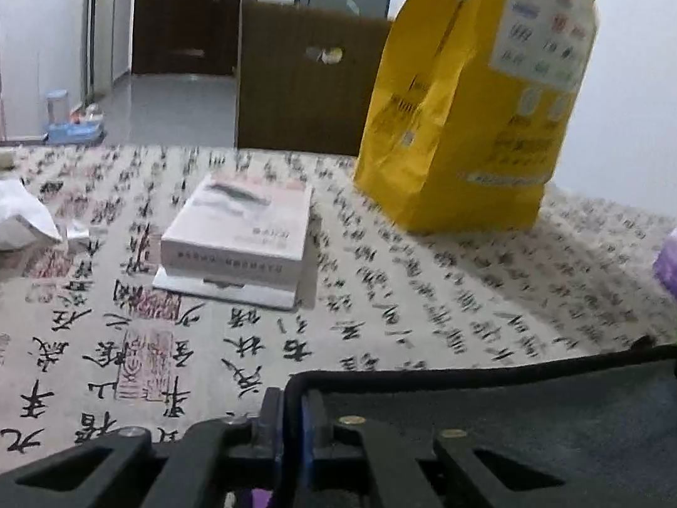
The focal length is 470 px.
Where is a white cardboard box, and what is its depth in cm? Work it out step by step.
Location: (241, 229)
Edge pixels: (171, 222), (305, 238)
Size in pixels = sqrt((305 - 171)^2 + (238 - 222)^2) = 135 px
Actual size: about 9.6 cm
Depth = focal length * actual size / size in pixels = 470 * 9.6 / 135 = 33.4 cm
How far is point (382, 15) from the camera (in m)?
2.572
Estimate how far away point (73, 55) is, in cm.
262.2
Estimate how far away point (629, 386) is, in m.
0.258
